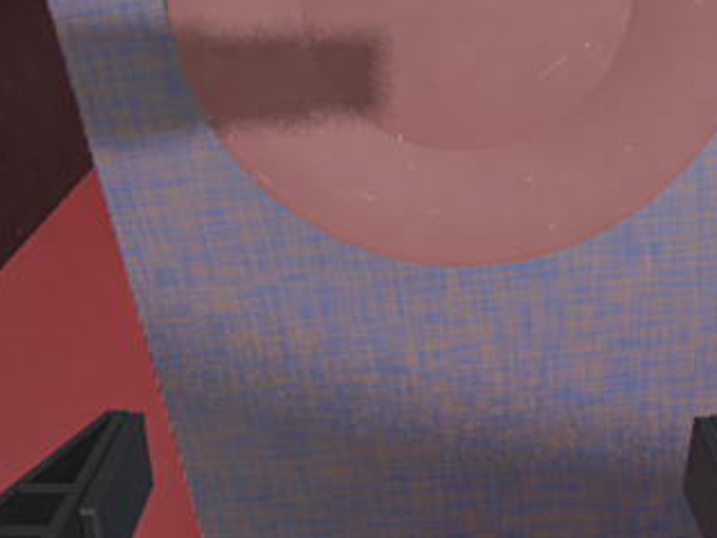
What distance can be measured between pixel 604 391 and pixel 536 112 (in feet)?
0.50

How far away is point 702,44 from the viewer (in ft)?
1.09

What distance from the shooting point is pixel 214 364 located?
0.43 metres

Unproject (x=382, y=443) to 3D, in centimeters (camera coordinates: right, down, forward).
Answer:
(1.2, 8.9, 45.1)

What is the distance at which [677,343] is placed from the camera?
16.26 inches

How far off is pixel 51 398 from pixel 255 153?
1377mm

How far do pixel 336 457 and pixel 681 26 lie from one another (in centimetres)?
26.8

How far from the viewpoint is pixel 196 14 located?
337 mm

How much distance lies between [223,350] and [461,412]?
0.399ft

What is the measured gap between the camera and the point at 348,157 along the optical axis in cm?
36.7

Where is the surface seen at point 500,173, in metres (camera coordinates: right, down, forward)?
(0.061, -0.041, 0.369)

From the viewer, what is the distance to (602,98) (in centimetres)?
35.2

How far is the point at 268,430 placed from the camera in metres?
0.45

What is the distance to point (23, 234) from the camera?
1.02m

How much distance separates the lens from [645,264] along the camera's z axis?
0.39 m

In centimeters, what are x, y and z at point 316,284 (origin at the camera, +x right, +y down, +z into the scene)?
(-1.9, 0.7, 40.9)
